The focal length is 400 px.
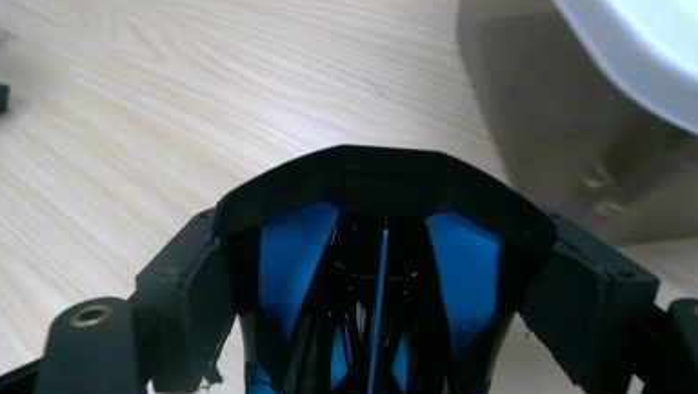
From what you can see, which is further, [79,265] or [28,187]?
[28,187]

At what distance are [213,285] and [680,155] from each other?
288 mm

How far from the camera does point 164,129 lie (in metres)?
0.272

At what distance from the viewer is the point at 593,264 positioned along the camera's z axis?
0.069 meters

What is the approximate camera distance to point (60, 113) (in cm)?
28.6

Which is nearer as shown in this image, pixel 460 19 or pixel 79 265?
pixel 79 265

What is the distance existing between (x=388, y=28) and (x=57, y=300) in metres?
0.289

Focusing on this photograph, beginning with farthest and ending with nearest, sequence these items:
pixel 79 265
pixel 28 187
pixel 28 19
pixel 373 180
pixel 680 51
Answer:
pixel 28 19 → pixel 28 187 → pixel 79 265 → pixel 680 51 → pixel 373 180

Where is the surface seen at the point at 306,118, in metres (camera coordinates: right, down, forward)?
(-0.029, -0.054, 0.271)

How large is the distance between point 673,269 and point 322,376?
0.215 metres

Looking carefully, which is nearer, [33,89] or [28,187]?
[28,187]

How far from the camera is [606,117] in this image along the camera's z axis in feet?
0.862

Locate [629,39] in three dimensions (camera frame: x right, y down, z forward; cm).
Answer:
(8.0, -4.5, 11.5)

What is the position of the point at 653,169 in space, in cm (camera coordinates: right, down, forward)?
(18.2, -1.6, 24.1)

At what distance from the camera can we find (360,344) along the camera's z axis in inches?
3.31

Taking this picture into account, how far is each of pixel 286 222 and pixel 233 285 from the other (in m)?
0.018

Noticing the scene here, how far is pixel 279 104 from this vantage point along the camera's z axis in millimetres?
279

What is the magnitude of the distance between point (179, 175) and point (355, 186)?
0.703 ft

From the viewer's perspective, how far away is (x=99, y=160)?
10.31 inches

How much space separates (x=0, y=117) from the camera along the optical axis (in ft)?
0.944

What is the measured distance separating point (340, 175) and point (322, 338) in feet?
0.121

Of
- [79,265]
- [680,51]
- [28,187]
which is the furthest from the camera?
[28,187]

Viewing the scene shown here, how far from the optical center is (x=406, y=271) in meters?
0.081
